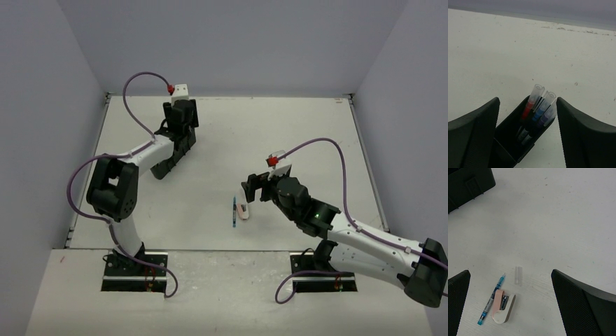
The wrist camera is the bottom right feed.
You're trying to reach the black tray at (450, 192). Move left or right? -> left
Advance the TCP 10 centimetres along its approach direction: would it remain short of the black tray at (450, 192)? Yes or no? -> yes
